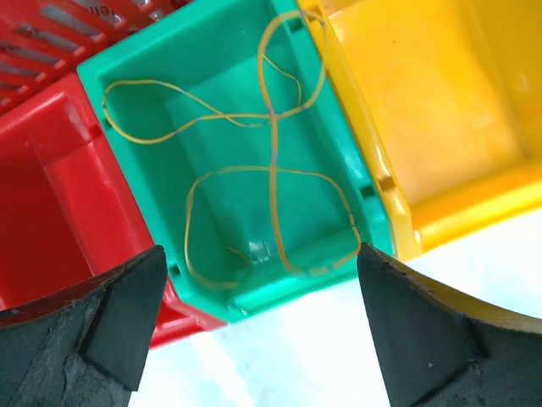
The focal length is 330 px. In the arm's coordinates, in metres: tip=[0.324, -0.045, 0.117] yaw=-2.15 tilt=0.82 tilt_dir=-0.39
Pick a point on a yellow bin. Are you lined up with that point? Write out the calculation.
Yellow bin: pixel (437, 78)
Spot straight below the gripper: (290, 223)
Offset right in the image ≈ 0.099 m
Offset up in the image ≈ 0.102 m
Image right, in the arm's axes = (cos(yaw), sin(yaw)) = (cos(-2.15), sin(-2.15)) = (-0.547, -0.837)
Image up, in the arm's axes = (-sin(yaw), cos(yaw)) = (0.837, -0.547)
Move = offset right × image right + offset up × image up = 0.099 × (-0.547, -0.837) + 0.102 × (0.837, -0.547) = (0.031, -0.139) m
Target = tip + move = (0.324, -0.045) + (0.031, -0.139) = (0.355, -0.184) m
Length of the move = √(0.031² + (-0.139)²) = 0.142 m
Lined up (within 0.02 m)? 0.142 ≥ 0.02, so no
